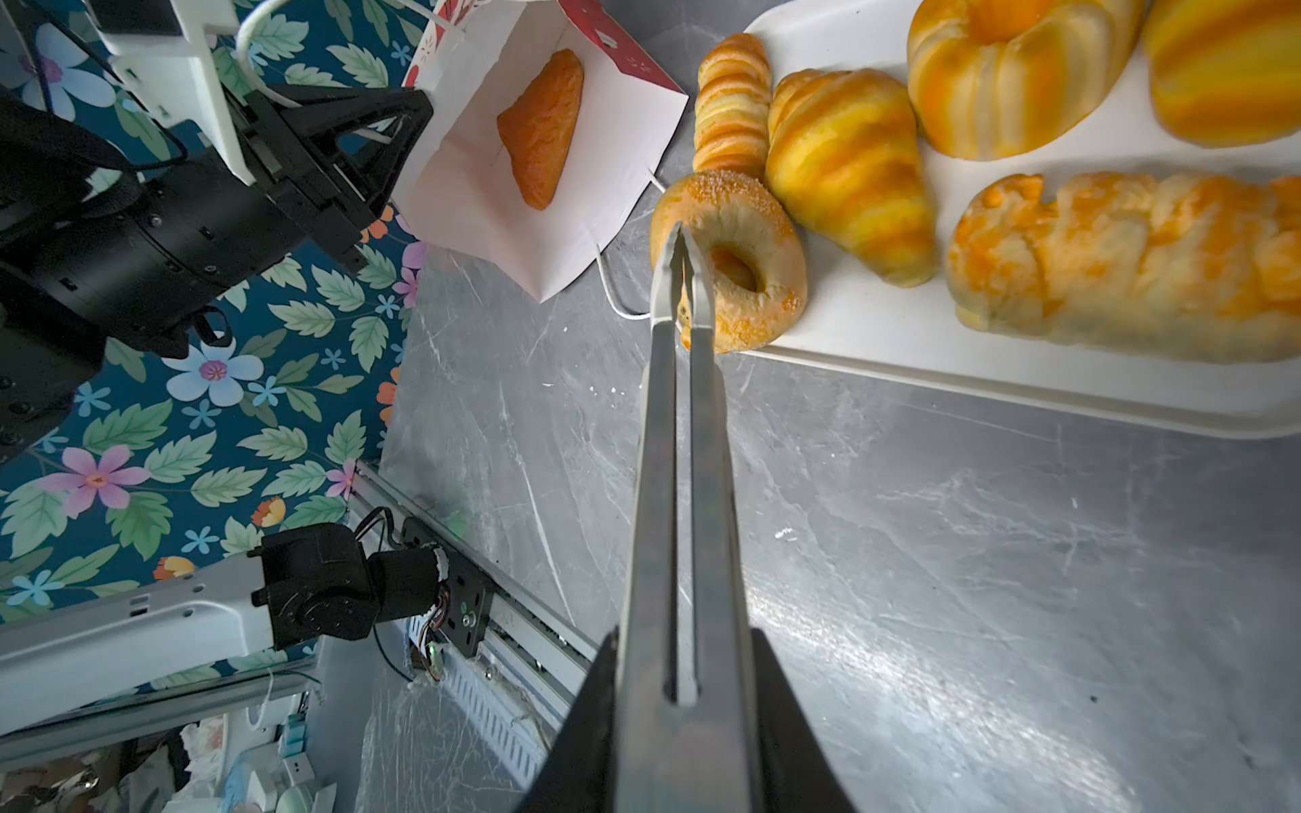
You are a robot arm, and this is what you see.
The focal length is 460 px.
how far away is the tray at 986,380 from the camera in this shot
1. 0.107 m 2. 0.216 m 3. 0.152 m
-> 2
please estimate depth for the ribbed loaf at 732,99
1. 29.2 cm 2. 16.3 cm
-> 1
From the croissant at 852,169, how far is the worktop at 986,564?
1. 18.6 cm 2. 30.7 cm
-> 1
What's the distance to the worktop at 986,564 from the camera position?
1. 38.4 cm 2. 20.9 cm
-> 2
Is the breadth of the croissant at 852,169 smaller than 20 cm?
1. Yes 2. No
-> 1
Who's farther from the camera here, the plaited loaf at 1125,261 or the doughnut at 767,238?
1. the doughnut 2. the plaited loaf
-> 1
